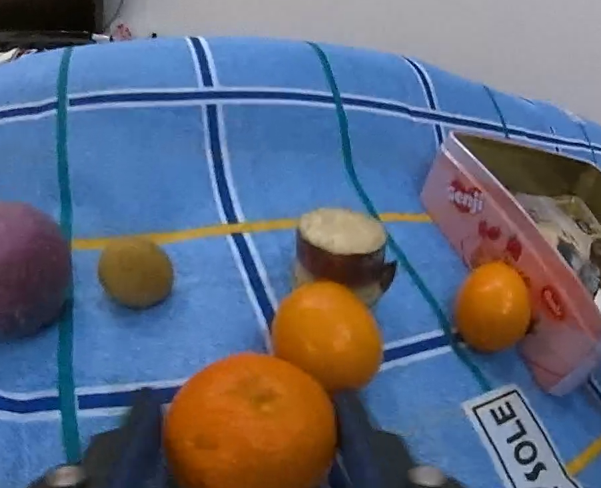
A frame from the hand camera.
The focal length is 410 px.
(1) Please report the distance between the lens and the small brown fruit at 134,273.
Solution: 13.8 centimetres.
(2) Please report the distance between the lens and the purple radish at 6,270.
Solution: 10.1 centimetres.
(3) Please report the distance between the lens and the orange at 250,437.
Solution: 8.6 centimetres.
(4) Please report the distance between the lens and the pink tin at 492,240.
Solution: 19.1 centimetres.
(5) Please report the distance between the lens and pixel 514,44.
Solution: 100.5 centimetres.
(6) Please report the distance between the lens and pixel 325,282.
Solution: 14.9 centimetres.
